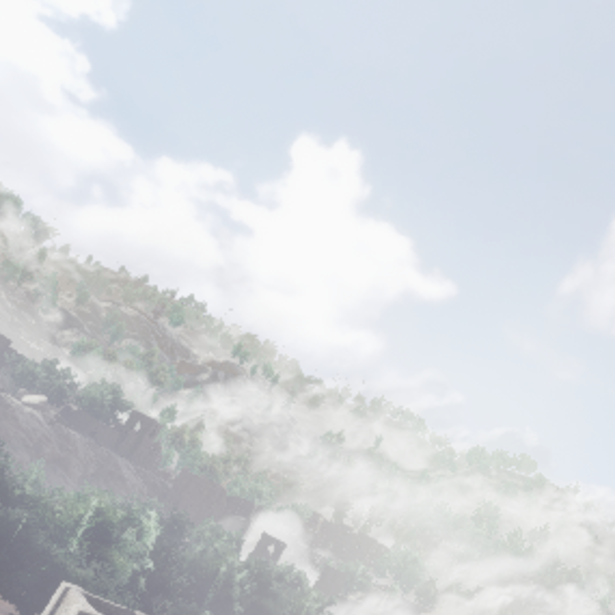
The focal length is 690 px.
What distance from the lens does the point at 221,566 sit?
2894 inches

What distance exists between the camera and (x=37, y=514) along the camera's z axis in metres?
52.2

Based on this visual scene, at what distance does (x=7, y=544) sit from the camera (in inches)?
1840

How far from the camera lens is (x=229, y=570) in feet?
237

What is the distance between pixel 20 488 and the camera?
5256cm

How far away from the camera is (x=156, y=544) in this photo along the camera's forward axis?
6182cm
